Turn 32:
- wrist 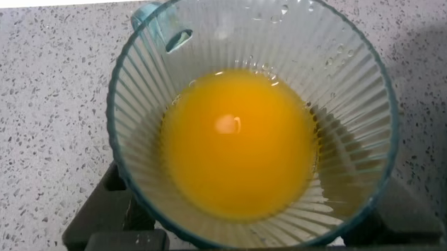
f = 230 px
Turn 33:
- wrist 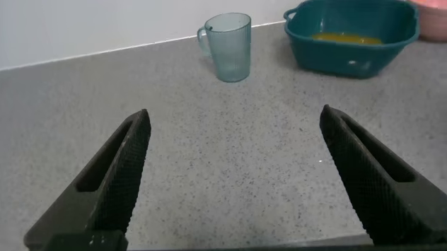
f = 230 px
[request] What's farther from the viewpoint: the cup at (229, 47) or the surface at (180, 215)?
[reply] The cup at (229, 47)
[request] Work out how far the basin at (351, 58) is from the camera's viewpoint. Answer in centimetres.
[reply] 37.3 centimeters
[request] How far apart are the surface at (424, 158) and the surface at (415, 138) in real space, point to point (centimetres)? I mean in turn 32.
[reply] 1.5 centimeters
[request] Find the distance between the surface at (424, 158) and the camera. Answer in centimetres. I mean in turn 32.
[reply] 17.1 centimeters
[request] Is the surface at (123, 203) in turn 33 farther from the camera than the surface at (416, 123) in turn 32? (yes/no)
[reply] No
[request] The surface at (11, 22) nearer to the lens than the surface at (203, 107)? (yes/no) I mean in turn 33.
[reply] No
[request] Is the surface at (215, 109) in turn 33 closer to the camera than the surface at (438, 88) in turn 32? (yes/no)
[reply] No
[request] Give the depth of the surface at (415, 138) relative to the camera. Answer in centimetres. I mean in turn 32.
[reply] 17.6 centimeters
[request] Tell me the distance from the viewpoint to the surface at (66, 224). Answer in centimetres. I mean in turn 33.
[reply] 6.3 centimeters
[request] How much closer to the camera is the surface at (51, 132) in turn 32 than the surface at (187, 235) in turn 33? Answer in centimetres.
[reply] 9.1 centimeters
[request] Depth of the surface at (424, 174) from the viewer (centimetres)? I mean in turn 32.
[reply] 16.7 centimeters
